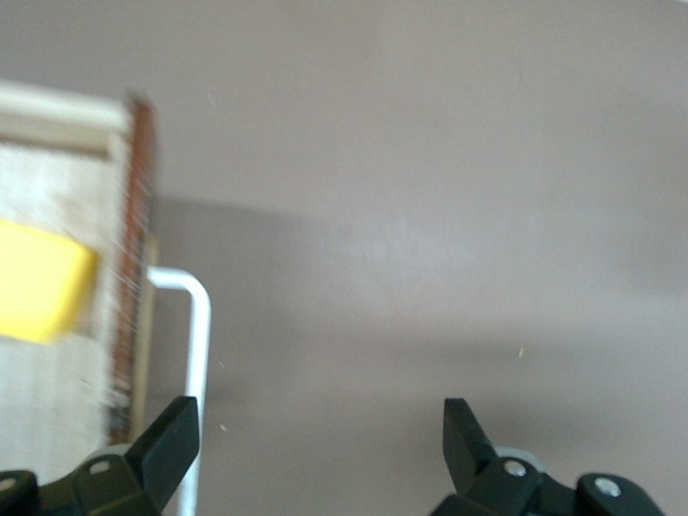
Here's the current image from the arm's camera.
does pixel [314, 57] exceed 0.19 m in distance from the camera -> Yes
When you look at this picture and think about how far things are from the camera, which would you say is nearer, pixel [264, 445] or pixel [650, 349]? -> pixel [264, 445]
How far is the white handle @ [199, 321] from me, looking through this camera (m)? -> 0.363
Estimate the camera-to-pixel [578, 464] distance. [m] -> 0.463
